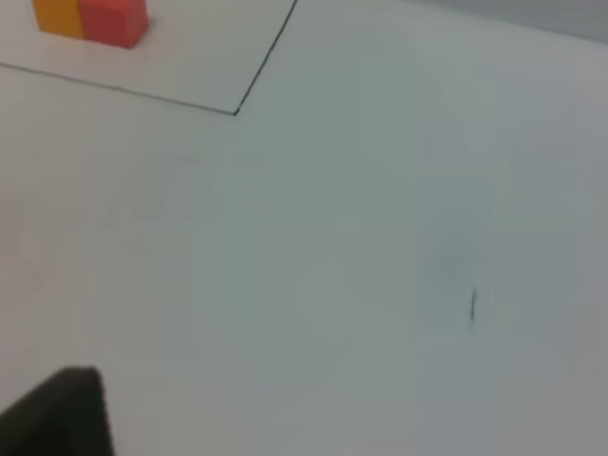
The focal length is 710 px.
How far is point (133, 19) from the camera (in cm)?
60.7
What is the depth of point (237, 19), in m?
0.663
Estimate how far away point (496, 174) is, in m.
0.542
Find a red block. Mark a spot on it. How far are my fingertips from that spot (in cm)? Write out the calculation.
Where the fingertips would meet: at (366, 397), depth: about 12.0 cm
Red block: at (112, 5), depth: about 58.9 cm
Ahead = object depth - fingertip depth = 58.9 - 12.0 = 46.9 cm
Right of the fingertips: about -19.1 cm
Down from the fingertips: about -20.4 cm
Distance = sqrt(ahead^2 + right^2 + down^2) = sqrt(46.9^2 + (-19.1)^2 + (-20.4)^2) = 54.6 cm
